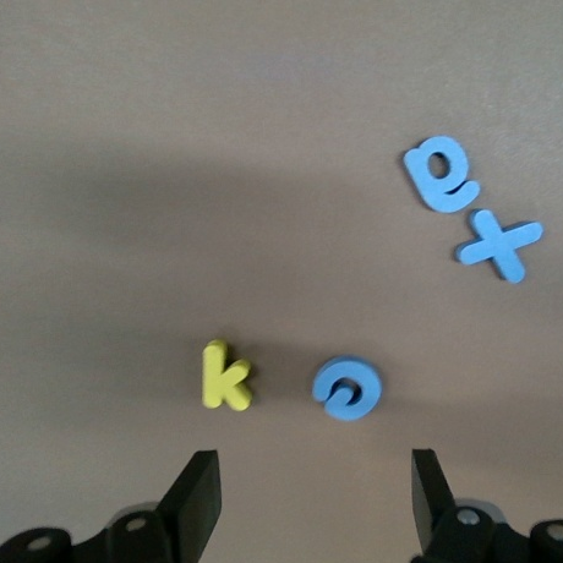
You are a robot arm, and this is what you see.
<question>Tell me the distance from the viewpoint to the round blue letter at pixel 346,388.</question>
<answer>23.0 cm.</answer>
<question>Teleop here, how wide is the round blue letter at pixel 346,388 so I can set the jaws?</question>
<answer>3.3 cm.</answer>
